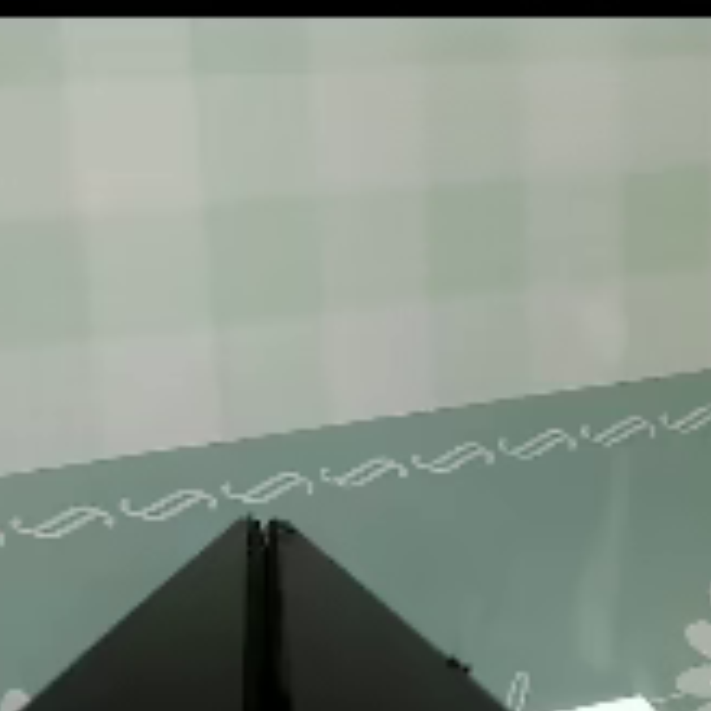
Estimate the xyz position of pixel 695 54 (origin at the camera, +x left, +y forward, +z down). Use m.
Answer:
(-0.123, 0.393, -0.109)

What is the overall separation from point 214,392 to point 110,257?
5.5cm

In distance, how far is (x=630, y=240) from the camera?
39.4cm

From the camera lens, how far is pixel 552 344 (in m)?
0.387

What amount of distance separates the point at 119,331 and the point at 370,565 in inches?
4.85

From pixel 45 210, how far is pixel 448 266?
138 millimetres

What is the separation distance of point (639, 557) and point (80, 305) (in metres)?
0.237

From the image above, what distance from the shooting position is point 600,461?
40.1 cm

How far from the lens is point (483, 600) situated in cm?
39.0

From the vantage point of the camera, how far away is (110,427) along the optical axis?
1.083 ft

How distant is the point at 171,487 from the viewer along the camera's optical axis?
0.340m

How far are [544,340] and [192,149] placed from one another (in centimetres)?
14.5

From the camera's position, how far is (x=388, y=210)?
35.6cm

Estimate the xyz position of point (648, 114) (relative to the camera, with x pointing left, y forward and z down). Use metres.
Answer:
(-0.105, 0.389, -0.087)

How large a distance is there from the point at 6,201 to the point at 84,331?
4.6 centimetres

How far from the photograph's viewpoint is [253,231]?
340 millimetres

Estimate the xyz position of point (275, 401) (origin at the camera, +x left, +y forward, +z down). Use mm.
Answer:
(27, 350, 15)

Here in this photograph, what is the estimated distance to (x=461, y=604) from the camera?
38.6 centimetres
